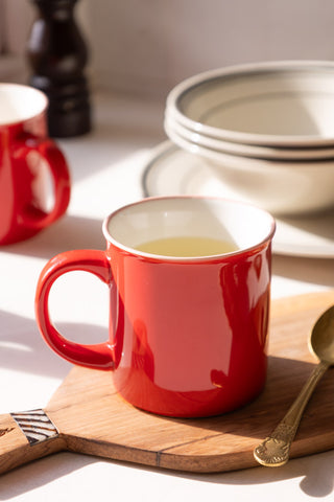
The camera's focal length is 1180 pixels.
From the lens, the mug rim located at (188, 257) is about 570 mm away.
The Euclidean distance from the mug rim located at (188, 257) to the pale yellow liquid in mug located at (187, 247) measures 71 mm.
The surface at (172, 238) is at a depth of 642 mm.
Relative to the camera, the mug handle located at (42, 309) sits at a depth of 598 mm.
Relative to the camera, the spoon handle located at (288, 425) sits at a depth of 585 mm.
The photo places the pale yellow liquid in mug at a depth of 641 mm.
